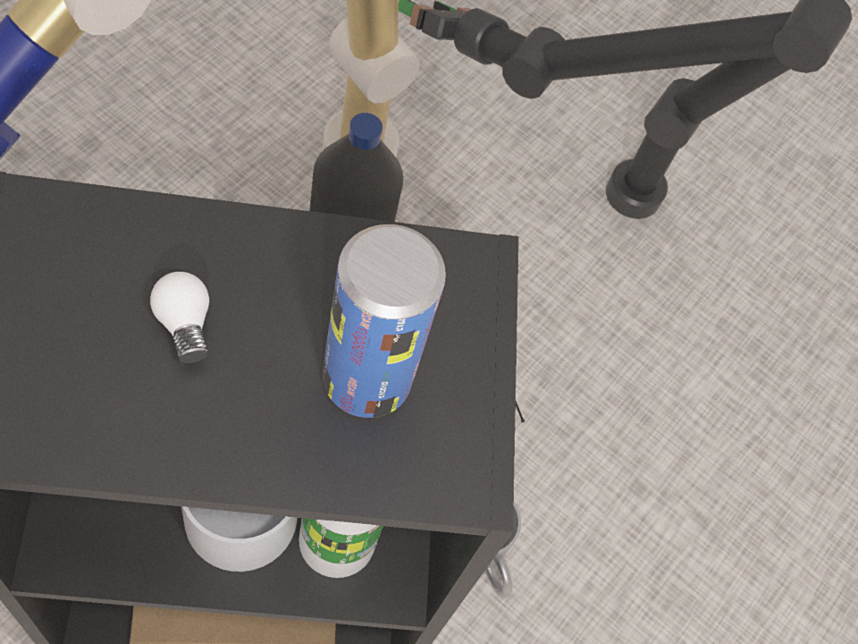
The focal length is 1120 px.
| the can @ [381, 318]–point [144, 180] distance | 86 centimeters |
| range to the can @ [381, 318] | 54 centimeters |
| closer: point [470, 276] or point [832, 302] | point [470, 276] |
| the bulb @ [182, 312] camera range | 64 centimeters |
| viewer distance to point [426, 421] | 66 centimeters |
